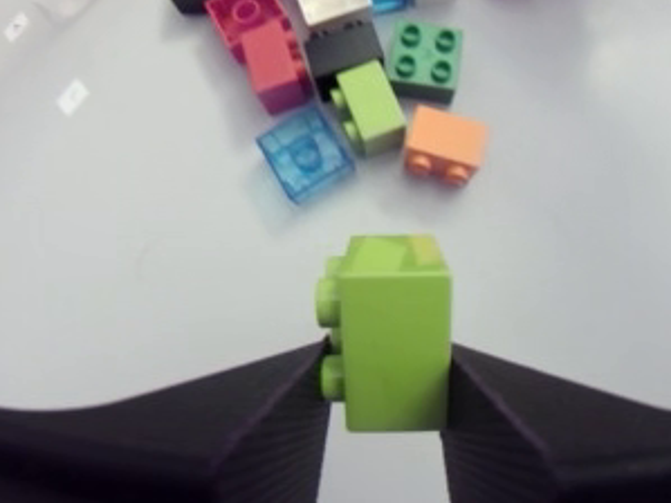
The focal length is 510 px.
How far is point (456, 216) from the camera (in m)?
0.230
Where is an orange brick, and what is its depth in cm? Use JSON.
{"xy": [445, 135], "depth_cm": 20.3}
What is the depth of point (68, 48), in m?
0.246
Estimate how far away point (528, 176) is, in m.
0.233
